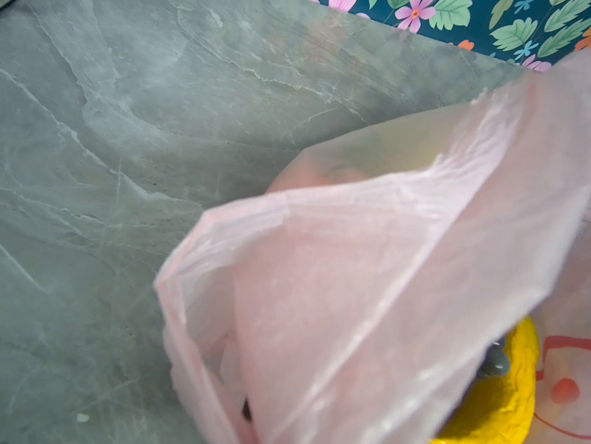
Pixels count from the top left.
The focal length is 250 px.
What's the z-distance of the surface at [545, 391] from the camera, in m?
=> about 0.188 meters
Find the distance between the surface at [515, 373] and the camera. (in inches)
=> about 7.4 inches
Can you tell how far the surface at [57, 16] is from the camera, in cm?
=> about 19.2 centimeters
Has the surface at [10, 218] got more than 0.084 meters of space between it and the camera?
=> yes
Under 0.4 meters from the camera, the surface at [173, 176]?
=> yes
